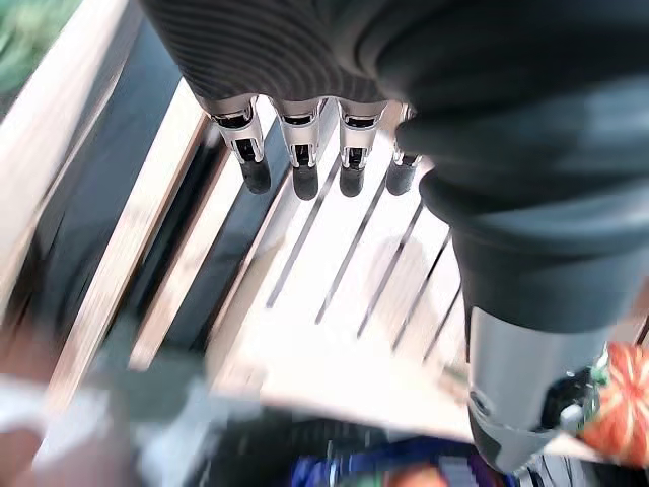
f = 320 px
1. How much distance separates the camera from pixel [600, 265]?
61 millimeters
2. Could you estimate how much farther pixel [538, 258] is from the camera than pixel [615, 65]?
22 millimeters
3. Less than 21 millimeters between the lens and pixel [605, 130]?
no
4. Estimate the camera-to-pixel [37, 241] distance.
254 millimeters
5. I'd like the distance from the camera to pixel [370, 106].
120 millimeters
